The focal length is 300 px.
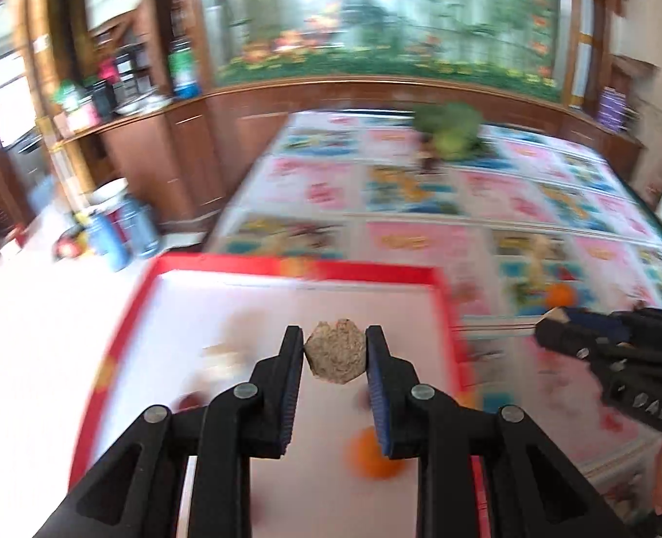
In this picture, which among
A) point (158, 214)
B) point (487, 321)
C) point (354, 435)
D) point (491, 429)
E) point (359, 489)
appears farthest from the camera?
point (158, 214)

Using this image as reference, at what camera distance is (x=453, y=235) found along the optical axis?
0.305 m

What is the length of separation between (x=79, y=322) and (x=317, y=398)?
156.1 centimetres

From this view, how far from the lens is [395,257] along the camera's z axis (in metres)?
0.287

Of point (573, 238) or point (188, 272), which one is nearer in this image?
point (188, 272)

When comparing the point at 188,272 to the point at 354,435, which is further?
the point at 188,272

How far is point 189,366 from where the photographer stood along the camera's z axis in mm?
195

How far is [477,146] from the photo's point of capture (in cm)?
41.2

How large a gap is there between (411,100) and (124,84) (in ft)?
4.714

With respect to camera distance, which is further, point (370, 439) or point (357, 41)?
point (357, 41)

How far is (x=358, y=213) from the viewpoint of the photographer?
33.8 centimetres

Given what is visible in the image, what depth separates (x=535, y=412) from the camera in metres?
0.165

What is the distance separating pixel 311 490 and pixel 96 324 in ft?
4.829

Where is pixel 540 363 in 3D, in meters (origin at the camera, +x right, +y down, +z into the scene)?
(0.171, 0.079, 0.193)

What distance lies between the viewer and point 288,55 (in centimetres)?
102.3

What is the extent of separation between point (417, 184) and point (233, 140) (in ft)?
3.837

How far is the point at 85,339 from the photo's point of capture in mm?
1030

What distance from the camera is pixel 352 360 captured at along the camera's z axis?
10.5 centimetres

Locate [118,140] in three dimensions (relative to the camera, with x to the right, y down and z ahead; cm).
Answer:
(-103.7, -61.5, 108.2)

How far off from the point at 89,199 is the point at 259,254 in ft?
5.702

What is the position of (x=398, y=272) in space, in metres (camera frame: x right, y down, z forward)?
(0.055, 0.003, 0.240)

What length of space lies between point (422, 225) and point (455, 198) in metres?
0.082

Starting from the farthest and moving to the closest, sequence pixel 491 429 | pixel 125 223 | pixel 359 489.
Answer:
1. pixel 125 223
2. pixel 359 489
3. pixel 491 429
